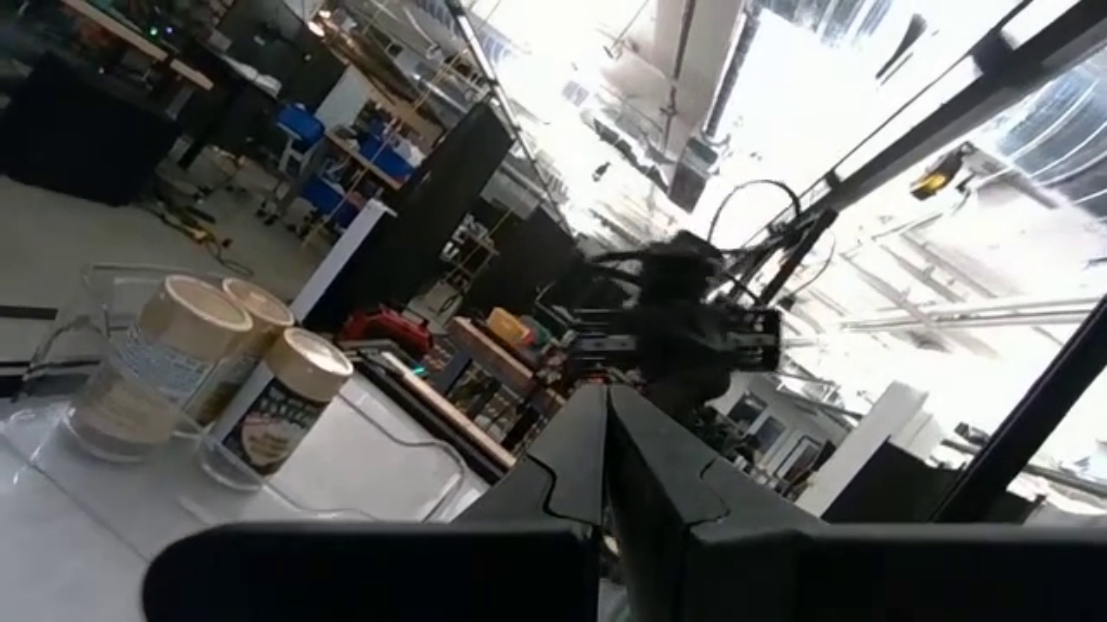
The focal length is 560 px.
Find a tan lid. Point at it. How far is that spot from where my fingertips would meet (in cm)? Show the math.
Where the fingertips would meet: pixel (609, 414), depth ≈ 11.0 cm
Tan lid: pixel (308, 363), depth ≈ 40.1 cm
Forward = object depth - fingertip depth = 40.1 - 11.0 = 29.1 cm
Right of the fingertips ≈ -18.8 cm
Down from the fingertips ≈ 1.5 cm
Distance = √(forward² + right² + down²) = √(29.1² + (-18.8)² + 1.5²) = 34.7 cm
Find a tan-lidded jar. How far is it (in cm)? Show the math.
Location: (170, 346)
Opposite edges: (93, 451), (214, 288)
Apparent size = √((214 - 93)² + (451 - 288)²) = 203 px
Real size ≈ 12.4 cm
Depth = focal length · real size / apparent size = 560 · 12.4 / 203 = 34.2 cm
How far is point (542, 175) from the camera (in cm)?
475.8
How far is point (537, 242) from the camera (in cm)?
373.9
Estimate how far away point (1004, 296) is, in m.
3.501
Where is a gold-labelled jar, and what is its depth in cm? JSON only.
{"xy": [270, 317], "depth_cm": 42.2}
